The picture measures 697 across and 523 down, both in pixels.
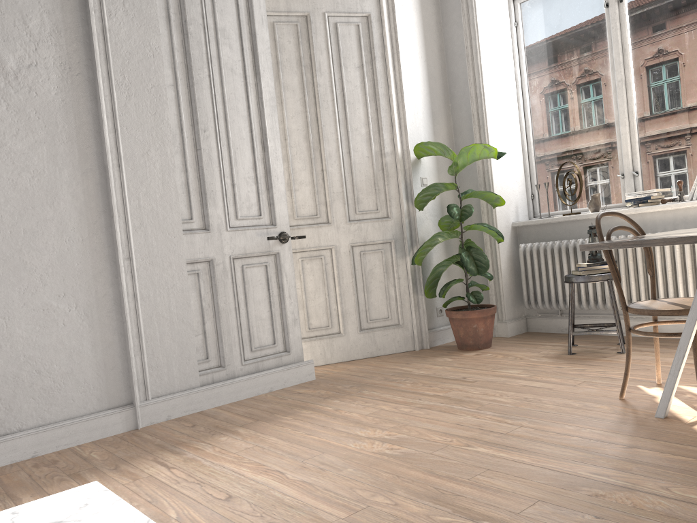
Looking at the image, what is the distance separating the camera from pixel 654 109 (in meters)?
4.43

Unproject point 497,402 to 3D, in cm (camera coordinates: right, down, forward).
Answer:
(77, 70, 310)

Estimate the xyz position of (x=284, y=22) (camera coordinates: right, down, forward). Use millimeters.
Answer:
(-482, -1828, 4527)

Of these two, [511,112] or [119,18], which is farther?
[511,112]

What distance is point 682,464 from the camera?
6.91 ft

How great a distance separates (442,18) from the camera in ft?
17.0

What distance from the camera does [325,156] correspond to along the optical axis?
4.60 metres

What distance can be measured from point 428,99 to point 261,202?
1902mm

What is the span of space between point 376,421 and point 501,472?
0.91 metres

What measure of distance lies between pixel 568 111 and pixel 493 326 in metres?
1.89

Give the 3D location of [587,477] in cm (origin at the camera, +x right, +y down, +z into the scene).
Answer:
(82, 73, 208)

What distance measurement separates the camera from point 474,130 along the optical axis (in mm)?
4999

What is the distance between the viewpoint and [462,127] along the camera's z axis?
514 centimetres

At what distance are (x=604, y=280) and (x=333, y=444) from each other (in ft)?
7.45

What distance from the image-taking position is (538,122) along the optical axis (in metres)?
5.15

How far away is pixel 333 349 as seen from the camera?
15.2ft

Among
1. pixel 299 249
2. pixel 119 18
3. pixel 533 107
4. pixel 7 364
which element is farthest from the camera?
pixel 533 107

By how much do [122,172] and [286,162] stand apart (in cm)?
145

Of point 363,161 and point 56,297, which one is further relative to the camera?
point 363,161

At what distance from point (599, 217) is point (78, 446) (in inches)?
114

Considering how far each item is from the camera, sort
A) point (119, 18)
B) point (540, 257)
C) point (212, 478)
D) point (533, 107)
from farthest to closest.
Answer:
point (533, 107), point (540, 257), point (119, 18), point (212, 478)

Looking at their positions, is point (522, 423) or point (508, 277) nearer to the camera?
point (522, 423)

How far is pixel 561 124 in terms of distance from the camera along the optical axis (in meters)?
4.99
